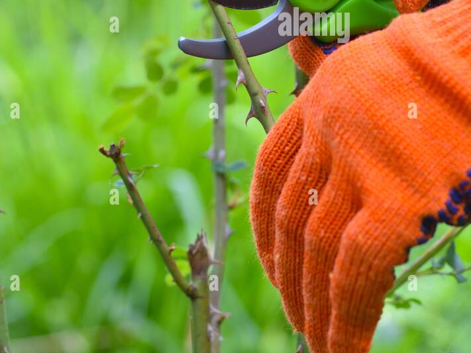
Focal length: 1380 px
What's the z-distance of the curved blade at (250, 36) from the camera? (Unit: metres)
0.636 m
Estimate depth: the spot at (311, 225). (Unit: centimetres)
57.0 cm
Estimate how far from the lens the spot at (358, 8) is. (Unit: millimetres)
656 mm
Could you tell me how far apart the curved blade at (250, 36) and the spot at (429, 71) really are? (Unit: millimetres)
111 mm
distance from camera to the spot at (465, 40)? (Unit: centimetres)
56.1 cm
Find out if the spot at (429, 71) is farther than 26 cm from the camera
yes
